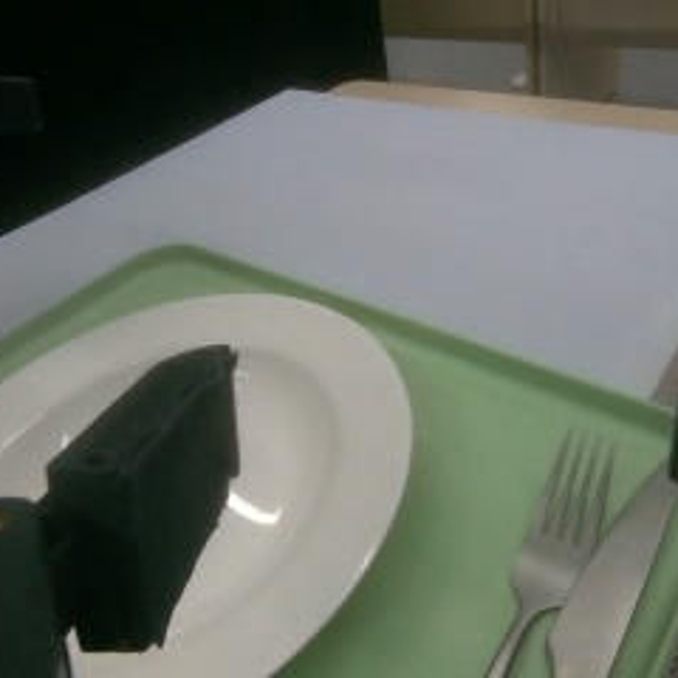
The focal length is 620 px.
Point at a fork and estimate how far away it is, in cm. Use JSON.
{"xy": [557, 546], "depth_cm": 21.5}
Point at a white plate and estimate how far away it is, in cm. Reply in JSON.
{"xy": [320, 394], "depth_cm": 26.4}
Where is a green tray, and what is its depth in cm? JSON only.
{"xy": [422, 620], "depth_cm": 20.7}
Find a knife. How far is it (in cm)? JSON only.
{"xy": [600, 605], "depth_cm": 19.6}
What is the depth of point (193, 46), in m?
0.959
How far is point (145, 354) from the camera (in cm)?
30.1
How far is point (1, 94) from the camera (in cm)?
29.3
